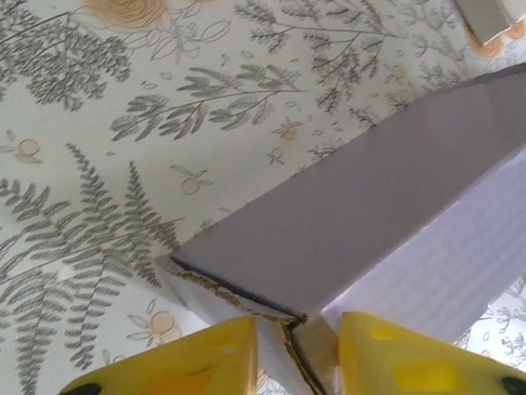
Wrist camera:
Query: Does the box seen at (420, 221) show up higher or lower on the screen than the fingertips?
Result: In the frame, the box seen at (420, 221) appears higher than the fingertips.
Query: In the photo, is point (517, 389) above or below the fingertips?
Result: Point (517, 389) appears below the fingertips in the photo.
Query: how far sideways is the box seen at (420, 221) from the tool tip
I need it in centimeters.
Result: Around 3.2 centimeters right.
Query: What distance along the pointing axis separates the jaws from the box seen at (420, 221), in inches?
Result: 1.0 inches.
